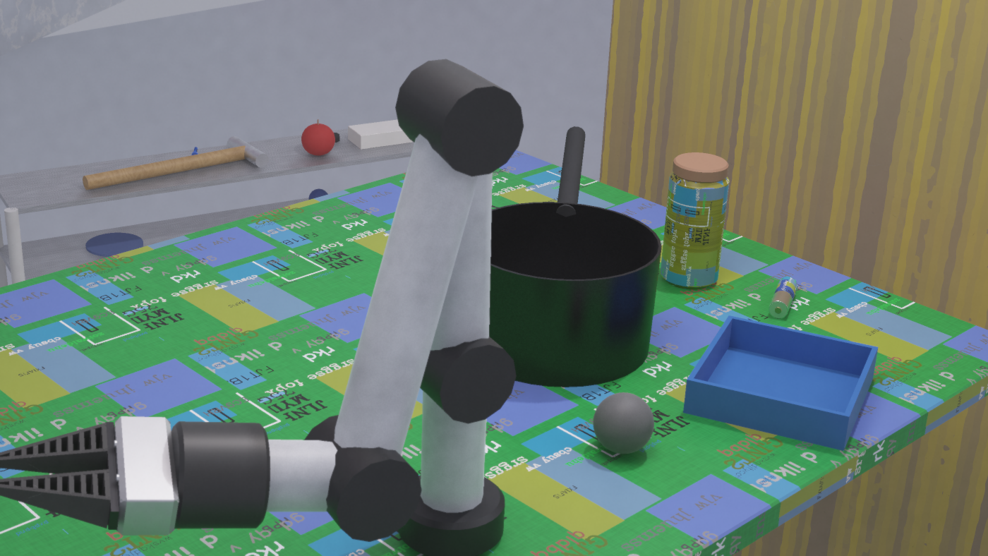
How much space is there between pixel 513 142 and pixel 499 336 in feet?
1.366

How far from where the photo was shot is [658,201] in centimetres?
216.5

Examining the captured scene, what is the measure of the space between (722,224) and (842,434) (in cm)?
35.8

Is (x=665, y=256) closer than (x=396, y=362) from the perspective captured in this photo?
No

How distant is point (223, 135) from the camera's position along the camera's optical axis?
4768mm

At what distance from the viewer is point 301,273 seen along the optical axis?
1.622 metres

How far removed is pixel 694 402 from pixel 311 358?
14.92 inches

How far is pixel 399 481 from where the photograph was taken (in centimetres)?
101.1

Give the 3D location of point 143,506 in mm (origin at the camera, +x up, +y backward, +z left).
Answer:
(-149, -946, 228)

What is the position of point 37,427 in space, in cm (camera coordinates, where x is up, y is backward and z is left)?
(-13.4, -129.9, 40.9)

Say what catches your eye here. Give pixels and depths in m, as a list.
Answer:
- jar (694, 220): 1.584 m
- tray (784, 377): 1.438 m

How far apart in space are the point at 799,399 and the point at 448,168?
545 mm

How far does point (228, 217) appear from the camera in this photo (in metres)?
2.743

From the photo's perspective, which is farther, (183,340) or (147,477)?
(183,340)

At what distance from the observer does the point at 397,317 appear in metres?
1.009

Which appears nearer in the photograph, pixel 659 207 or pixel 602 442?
pixel 602 442

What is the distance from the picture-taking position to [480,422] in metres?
1.121

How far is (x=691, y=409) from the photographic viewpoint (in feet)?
4.483
